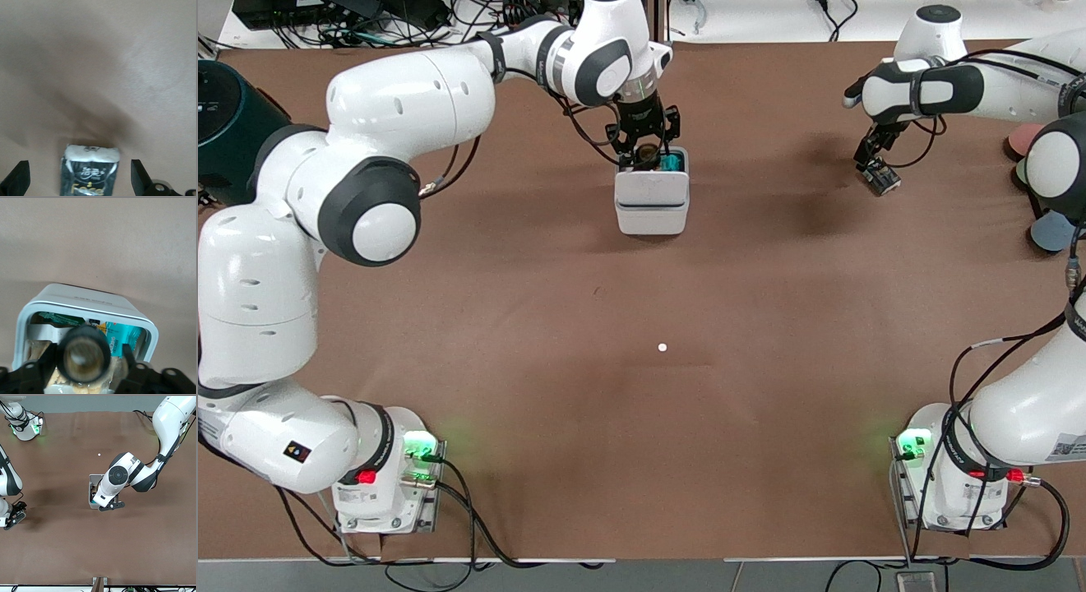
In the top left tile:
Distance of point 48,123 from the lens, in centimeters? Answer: 17.3 cm
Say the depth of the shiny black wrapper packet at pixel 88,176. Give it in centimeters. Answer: 15.8 cm
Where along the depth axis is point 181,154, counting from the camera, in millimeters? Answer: 177 mm
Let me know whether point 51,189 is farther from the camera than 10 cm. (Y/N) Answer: Y
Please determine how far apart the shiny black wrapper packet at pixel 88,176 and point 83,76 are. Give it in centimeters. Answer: 9.2 cm
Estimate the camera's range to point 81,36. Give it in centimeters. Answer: 15.3 cm
